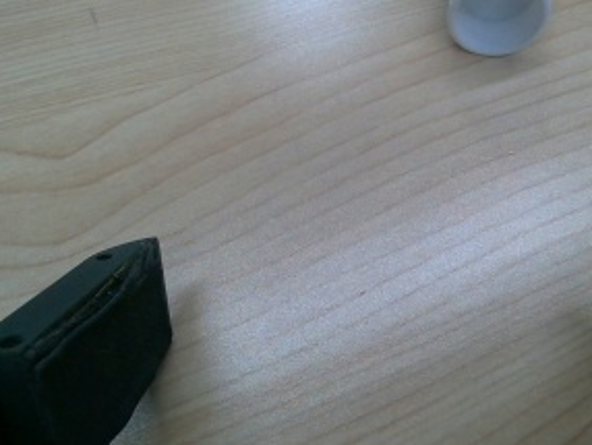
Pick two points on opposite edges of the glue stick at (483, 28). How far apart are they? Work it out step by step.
Actual span: about 2.3 cm
Opposite edges: (450, 28), (541, 28)
Apparent span = 541 - 450 = 91 px
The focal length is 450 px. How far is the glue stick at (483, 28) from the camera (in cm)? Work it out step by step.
Distance from the camera = focal length * actual span / apparent span = 450 * 2.3 / 91 = 11.4 cm
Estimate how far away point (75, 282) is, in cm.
6.8
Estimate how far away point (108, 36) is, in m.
0.131
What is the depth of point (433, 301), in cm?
9.8
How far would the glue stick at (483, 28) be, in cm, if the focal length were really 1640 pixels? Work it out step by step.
Distance from the camera = focal length * actual span / apparent span = 1640 * 2.3 / 91 = 41.5 cm
